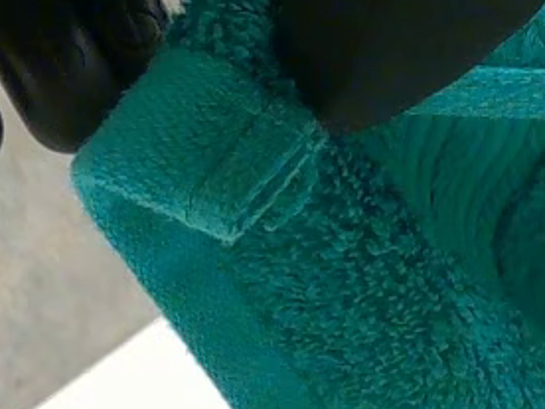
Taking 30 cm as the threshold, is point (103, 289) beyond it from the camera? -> yes
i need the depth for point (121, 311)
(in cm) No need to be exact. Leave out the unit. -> 75
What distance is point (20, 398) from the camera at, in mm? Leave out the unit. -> 718
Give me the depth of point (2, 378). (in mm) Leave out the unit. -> 708
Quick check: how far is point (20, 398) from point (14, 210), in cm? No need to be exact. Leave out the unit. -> 18
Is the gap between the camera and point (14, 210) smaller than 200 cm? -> yes
